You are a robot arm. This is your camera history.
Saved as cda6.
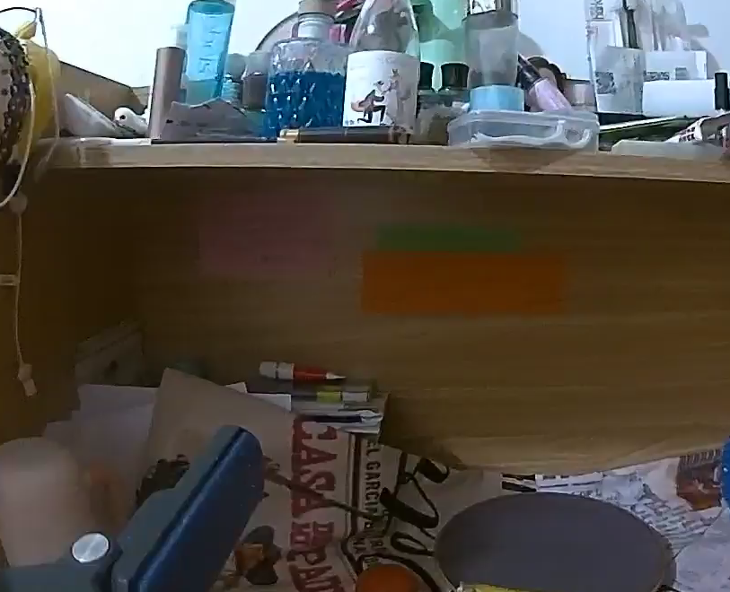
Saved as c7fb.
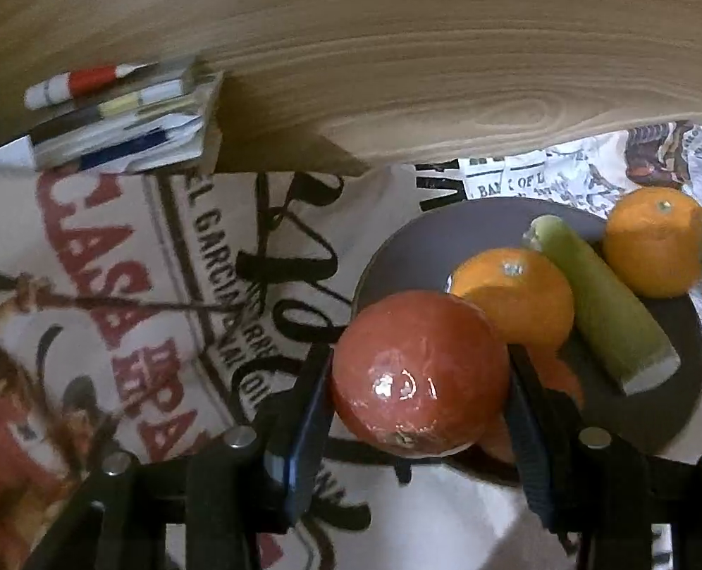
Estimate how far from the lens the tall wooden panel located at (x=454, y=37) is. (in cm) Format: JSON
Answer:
{"answer_cm": 24.3}
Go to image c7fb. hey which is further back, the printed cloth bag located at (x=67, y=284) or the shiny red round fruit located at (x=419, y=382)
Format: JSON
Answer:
{"answer": "printed cloth bag"}
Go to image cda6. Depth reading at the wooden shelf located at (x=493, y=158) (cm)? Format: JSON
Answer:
{"answer_cm": 30.8}
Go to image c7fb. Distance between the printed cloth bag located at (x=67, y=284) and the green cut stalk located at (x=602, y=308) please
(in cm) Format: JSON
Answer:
{"answer_cm": 24.6}
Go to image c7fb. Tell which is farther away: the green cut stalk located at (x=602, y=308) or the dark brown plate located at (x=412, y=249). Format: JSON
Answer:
{"answer": "dark brown plate"}
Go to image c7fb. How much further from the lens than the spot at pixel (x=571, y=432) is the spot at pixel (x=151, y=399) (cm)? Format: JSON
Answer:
{"answer_cm": 13.4}
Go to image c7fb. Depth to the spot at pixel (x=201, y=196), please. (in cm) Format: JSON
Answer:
{"answer_cm": 17.3}
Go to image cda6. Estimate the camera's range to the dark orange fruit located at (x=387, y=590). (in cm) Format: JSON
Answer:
{"answer_cm": 36.1}
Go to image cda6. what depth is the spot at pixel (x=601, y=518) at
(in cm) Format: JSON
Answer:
{"answer_cm": 45.3}
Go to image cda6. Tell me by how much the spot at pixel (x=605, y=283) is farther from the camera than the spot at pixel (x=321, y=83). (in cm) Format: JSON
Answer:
{"answer_cm": 16.1}
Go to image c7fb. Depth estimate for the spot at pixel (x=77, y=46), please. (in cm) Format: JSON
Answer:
{"answer_cm": 19.5}
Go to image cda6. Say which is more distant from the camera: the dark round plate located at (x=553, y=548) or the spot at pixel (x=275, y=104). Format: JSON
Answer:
{"answer": "dark round plate located at (x=553, y=548)"}
